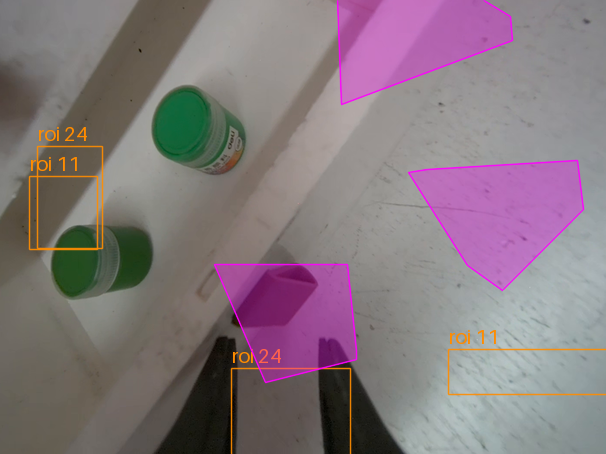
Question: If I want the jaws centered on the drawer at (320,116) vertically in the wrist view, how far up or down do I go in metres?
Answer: Looks like 0.070 m up.

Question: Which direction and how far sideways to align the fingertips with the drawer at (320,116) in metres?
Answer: About 0.009 m to the right.

